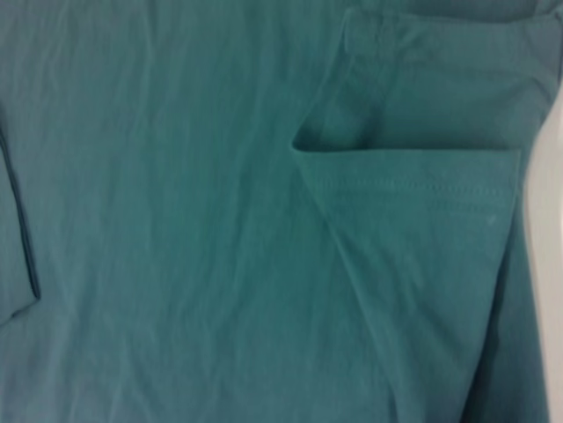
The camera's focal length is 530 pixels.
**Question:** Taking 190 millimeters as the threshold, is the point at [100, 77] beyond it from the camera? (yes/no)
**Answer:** Yes

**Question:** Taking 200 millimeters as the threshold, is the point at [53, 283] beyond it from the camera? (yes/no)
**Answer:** Yes

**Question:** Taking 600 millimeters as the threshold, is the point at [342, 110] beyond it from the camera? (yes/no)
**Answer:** No

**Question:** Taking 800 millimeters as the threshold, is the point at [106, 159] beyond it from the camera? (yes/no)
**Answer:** No

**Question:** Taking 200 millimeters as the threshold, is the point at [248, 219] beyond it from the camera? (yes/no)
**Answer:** Yes

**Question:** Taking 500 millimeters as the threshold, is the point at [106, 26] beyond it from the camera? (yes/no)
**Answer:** No

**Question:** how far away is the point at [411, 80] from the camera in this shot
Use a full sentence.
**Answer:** The camera sees the point at [411, 80] at a depth of 241 millimeters.

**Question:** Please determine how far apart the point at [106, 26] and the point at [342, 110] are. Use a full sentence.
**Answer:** The distance from the point at [106, 26] to the point at [342, 110] is 194 millimeters.

